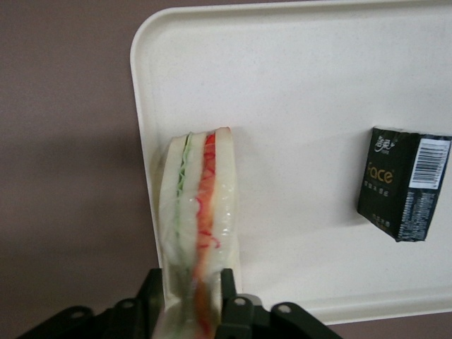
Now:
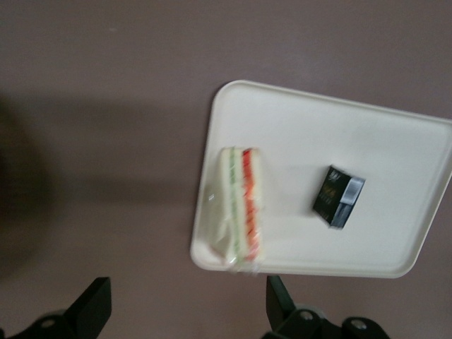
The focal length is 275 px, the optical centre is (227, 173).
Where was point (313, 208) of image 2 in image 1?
[358, 210]
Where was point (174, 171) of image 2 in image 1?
[105, 194]
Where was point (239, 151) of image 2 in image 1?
[199, 138]
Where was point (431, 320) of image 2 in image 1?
out of view
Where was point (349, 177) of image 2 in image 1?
[418, 137]
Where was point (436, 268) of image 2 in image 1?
out of view
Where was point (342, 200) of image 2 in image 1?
[414, 185]
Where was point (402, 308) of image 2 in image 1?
out of view
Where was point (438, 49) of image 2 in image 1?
out of view
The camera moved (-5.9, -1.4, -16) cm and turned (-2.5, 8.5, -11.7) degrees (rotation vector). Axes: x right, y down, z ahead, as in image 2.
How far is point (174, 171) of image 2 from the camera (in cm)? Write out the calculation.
In image 1: (105, 194)
Lens distortion: small
Without the rotation = (105, 194) rotated by (2.5, -8.5, 11.7) degrees = (52, 152)
Disparity in x = 52 - 174 = -122 px
Pixels from centre = 52 - 227 = -175 px
Depth = (focal length × move right - pixels from centre × move ahead) / disparity = (275 × (-5.9) - (-175) × (-16)) / (-122) = (-1622.5 - 2800) / (-122) = -4422.5 / (-122) = 36.2 cm
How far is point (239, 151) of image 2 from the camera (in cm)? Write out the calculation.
In image 1: (199, 138)
Lens distortion: small
Without the rotation = (199, 138) rotated by (2.5, -8.5, 11.7) degrees = (166, 115)
Disparity in x = 166 - 239 = -73 px
Pixels from centre = 166 - 227 = -61 px
Depth = (focal length × move right - pixels from centre × move ahead) / disparity = (275 × (-5.9) - (-61) × (-16)) / (-73) = (-1622.5 - 976) / (-73) = -2598.5 / (-73) = 35.6 cm
